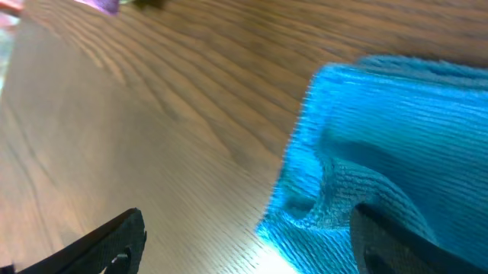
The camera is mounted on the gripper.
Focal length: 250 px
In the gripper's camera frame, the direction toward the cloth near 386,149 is up.
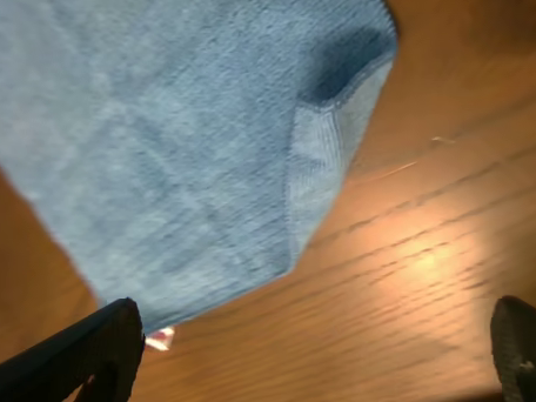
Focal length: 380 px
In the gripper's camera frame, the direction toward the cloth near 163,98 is up.
